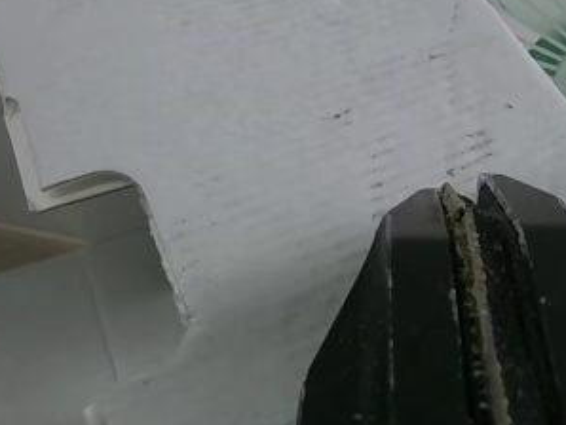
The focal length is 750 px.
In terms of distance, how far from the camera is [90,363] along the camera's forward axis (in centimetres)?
18.2

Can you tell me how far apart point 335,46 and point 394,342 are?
70 mm

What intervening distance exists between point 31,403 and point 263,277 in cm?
9.7

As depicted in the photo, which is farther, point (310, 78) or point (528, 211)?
point (310, 78)

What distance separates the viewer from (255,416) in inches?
3.68

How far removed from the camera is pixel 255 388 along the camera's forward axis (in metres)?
0.10

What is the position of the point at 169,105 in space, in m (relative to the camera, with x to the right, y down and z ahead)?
(-0.017, -0.017, 0.119)

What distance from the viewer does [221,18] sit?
130 millimetres

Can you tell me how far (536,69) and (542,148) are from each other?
1.7 centimetres

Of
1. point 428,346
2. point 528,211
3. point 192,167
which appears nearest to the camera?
point 428,346

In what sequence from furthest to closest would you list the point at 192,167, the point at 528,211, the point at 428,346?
the point at 192,167, the point at 528,211, the point at 428,346

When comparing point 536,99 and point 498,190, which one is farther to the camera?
point 536,99

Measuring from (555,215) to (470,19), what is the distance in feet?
0.18

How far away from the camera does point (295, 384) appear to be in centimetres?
9.5

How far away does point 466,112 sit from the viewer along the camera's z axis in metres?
0.12

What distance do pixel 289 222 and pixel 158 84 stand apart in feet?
0.11

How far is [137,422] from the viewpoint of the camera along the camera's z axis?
9.5cm

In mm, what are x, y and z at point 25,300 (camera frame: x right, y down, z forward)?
(-61, 20, 193)

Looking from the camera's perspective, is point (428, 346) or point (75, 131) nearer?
point (428, 346)

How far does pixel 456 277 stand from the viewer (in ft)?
0.26

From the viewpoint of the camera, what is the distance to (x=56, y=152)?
0.12m

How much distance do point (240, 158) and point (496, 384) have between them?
60 mm

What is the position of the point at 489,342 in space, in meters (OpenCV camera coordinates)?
(0.019, 0.012, 0.068)
